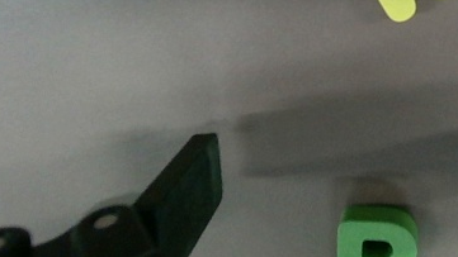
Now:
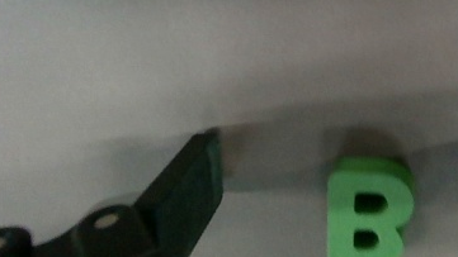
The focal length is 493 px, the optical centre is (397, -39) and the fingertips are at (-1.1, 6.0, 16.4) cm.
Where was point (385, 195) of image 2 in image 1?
[391, 243]
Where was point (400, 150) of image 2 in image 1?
[404, 195]
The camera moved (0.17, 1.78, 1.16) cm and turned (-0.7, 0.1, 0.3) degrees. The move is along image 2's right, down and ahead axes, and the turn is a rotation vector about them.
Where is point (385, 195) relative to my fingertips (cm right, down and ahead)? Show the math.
In image 1: (391, 243)
Lens distortion: small
Corrected for the turn = (391, 243) rotated by (0.7, -0.1, -0.3) degrees = (392, 235)
Shift in y = 235 - 195 = 40 px
Pixels from centre = 235 - (-39) = 274 px
Depth = (focal length * move down - pixels from centre * move ahead) / shift = (493 * 1.78 - 274 * 1.16) / 40 = (877.54 - 317.84) / 40 = 559.7 / 40 = 14.0 cm
Right of the camera = (x - centre x) * depth / focal length = (385 - 397) * 14.0 / 493 = -0.3 cm
Down from the camera = (y - centre y) * depth / focal length = (195 - (-39)) * 14.0 / 493 = 6.6 cm
From the fingertips = (right, down, depth) - fingertips = (-0.3, 6.6, 14.0) - (-1.1, 6.0, 16.4) = (0.8, 0.6, -2.4) cm
Between the fingers? yes
